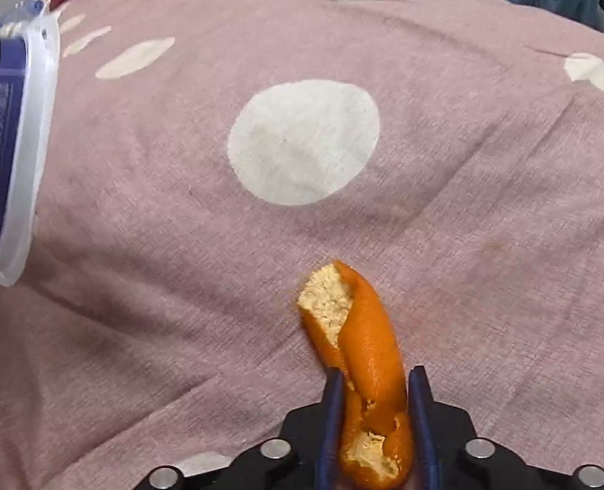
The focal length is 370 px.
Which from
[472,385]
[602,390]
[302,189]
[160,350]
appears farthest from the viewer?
[302,189]

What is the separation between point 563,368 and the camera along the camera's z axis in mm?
95

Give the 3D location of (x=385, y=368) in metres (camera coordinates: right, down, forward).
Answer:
(0.026, 0.039, 0.111)

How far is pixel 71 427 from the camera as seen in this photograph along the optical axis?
0.324 feet

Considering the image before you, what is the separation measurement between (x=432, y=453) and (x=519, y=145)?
0.421ft

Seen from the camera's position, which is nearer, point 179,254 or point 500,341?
point 500,341

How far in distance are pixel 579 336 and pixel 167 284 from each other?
6.28 inches

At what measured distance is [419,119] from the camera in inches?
6.16

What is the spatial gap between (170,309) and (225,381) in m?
0.038

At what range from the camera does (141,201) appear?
6.33 inches

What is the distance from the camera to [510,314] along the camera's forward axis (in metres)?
0.117

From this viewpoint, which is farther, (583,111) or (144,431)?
(583,111)

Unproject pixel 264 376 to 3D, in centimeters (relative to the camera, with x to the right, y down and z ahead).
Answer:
(-1.6, 5.0, 13.6)

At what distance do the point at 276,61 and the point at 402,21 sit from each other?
85 millimetres

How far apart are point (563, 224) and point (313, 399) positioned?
117 mm

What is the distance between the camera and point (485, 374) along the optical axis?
0.367 ft

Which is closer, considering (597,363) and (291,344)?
(597,363)

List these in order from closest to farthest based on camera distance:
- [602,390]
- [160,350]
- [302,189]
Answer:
[602,390]
[160,350]
[302,189]

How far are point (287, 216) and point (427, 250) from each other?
6.1 centimetres

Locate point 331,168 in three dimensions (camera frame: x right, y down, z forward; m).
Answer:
(0.012, -0.034, 0.162)

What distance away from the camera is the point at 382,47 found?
187 millimetres

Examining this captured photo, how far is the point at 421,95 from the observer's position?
0.162 meters

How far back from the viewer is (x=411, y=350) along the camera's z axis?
0.130 m
